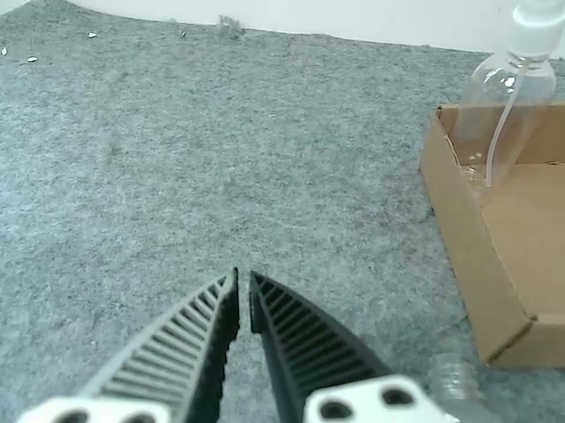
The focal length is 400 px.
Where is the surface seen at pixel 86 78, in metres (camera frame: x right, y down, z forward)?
(-0.169, -0.117, 0.345)

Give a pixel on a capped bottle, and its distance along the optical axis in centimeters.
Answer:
[503, 98], 21.6 centimeters

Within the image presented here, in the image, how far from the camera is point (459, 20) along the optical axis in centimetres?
36.8

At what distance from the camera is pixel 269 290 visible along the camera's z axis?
0.119 metres

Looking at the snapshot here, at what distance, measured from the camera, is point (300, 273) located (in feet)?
0.759

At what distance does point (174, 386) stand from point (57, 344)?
166 millimetres

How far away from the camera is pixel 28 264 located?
0.239 m

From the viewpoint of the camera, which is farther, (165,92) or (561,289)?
(165,92)

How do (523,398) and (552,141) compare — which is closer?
(523,398)

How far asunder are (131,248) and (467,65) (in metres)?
0.318

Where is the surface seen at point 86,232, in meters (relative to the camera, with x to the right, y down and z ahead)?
(-0.123, 0.011, 0.251)

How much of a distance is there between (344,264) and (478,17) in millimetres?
284

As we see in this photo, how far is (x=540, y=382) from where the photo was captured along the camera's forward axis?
19.6 cm

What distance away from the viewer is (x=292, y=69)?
1.147 ft

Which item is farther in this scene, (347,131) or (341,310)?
(347,131)

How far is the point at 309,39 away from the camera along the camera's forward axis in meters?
0.382

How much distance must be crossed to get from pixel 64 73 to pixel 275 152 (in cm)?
20.9

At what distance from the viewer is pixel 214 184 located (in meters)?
0.270

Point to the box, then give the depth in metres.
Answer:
(468, 229), 0.217 metres
